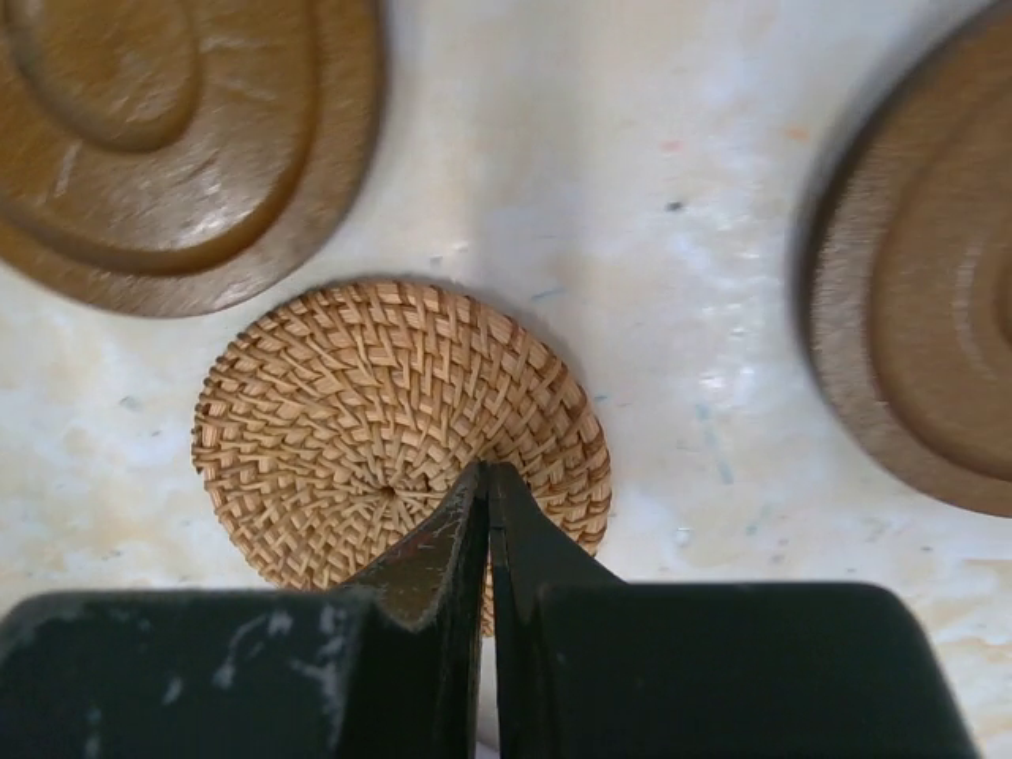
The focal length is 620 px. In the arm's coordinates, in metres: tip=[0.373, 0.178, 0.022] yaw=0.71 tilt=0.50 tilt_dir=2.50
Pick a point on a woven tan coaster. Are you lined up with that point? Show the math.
Woven tan coaster: at (345, 410)
Going straight down, the gripper lands at: (493, 457)
Gap right in the image ≈ -0.034 m
Gap up in the image ≈ 0.014 m
Image right, in the arm's axes = (cos(yaw), sin(yaw)) = (cos(0.71), sin(0.71)) = (0.758, 0.652)
Image up, in the arm's axes = (-sin(yaw), cos(yaw)) = (-0.652, 0.758)
Move = gap right × image right + gap up × image up = -0.034 × (0.758, 0.652) + 0.014 × (-0.652, 0.758) = (-0.035, -0.012) m
New position = tip + move = (0.373, 0.178) + (-0.035, -0.012) = (0.338, 0.166) m
Length of the move = √((-0.035)² + (-0.012)²) = 0.037 m
Lined up (within 0.02 m)? 0.037 ≥ 0.02, so no
